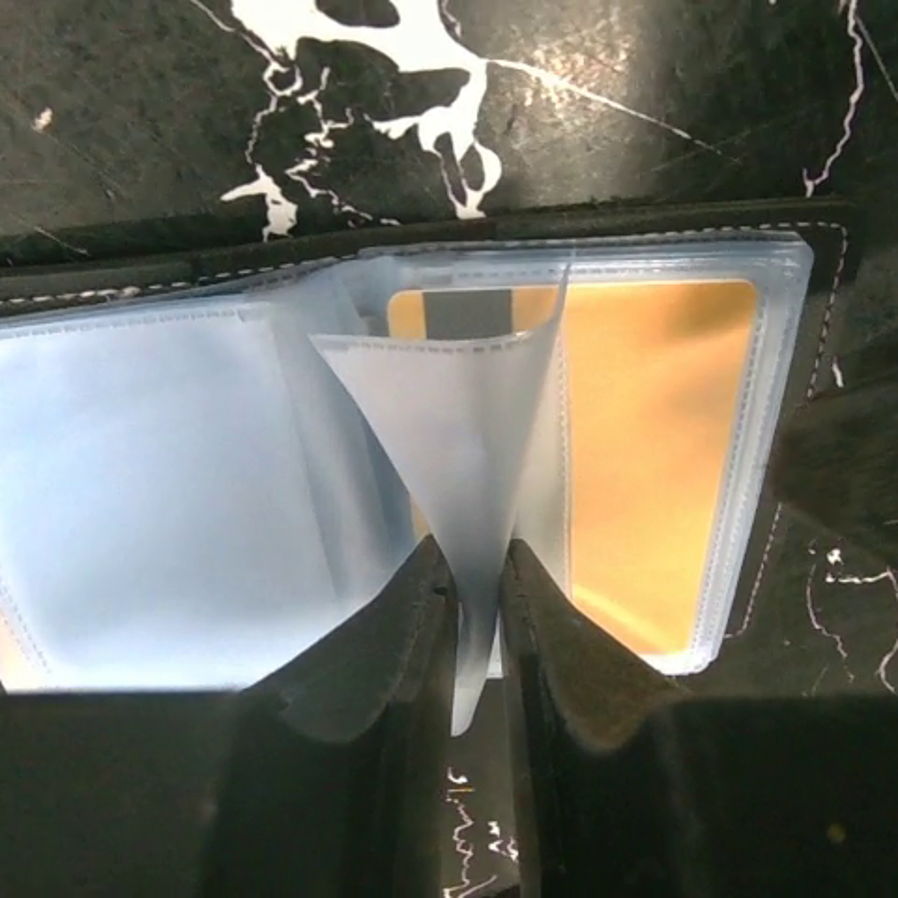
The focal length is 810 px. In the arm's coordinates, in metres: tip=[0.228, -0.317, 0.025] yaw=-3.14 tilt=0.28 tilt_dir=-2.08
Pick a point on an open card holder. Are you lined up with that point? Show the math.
Open card holder: pixel (83, 466)
Going straight down, the gripper lands at: (473, 553)
Error right in the image ≈ -0.063 m
Error up in the image ≈ 0.025 m
Image right, in the arm's axes = (cos(yaw), sin(yaw)) = (cos(-3.14), sin(-3.14)) = (-1.000, -0.002)
Image up, in the arm's axes = (-sin(yaw), cos(yaw)) = (0.002, -1.000)
Move = error right × image right + error up × image up = -0.063 × (-1.000, -0.002) + 0.025 × (0.002, -1.000) = (0.063, -0.025) m
Goal = tip + move = (0.228, -0.317) + (0.063, -0.025) = (0.291, -0.342) m
Length of the move = √(0.063² + (-0.025)²) = 0.068 m
Lined up (within 0.02 m)? 0.068 ≥ 0.02, so no
